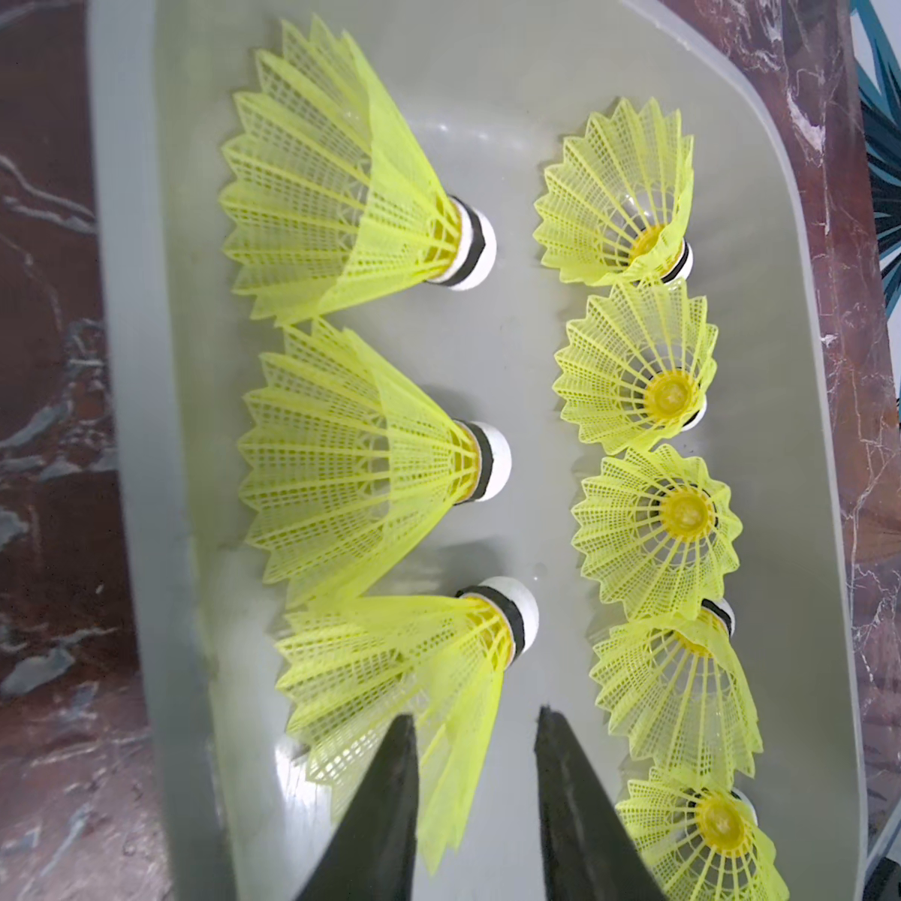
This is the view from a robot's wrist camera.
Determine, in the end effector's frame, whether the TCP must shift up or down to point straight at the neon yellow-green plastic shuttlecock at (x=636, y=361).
up
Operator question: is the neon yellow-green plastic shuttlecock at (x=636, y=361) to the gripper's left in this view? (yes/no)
No
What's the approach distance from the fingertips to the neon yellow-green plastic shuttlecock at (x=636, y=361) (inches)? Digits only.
5.6
